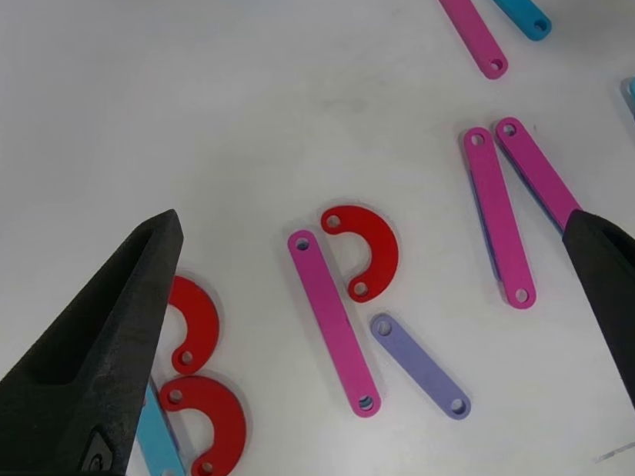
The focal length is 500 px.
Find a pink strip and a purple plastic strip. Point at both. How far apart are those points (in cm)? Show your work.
Pink strip: pixel (302, 245), depth ≈ 34.1 cm
Purple plastic strip: pixel (392, 336), depth ≈ 33.5 cm
Gap in the image plane ≈ 8.6 cm
Depth gap = 34.1 - 33.5 = 0.6 cm
Distance = √(gap in the image plane² + depth gap²) = √(8.6² + 0.6²) = 8.6 cm
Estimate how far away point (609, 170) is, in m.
0.36
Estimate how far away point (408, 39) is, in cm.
37.3
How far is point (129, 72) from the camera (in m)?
0.36
